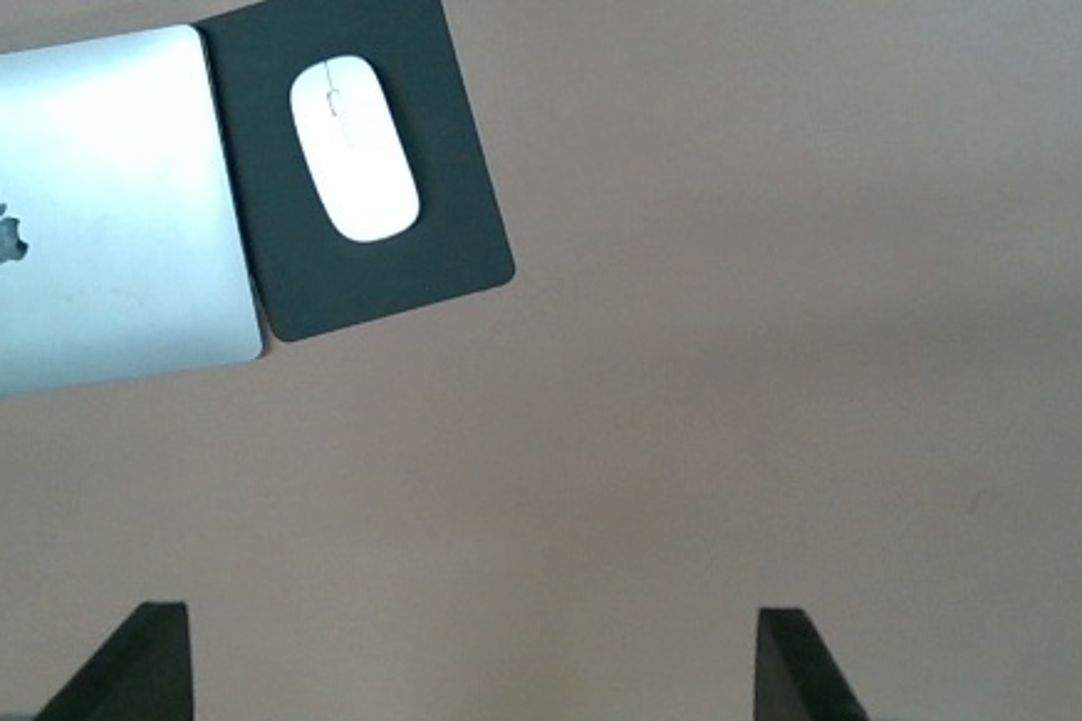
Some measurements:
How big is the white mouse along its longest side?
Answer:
I'd guess 11 centimeters.
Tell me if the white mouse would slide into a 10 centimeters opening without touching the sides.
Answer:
yes
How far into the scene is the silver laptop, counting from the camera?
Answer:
The silver laptop sits about 60 centimeters away.
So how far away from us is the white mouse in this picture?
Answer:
58 centimeters.
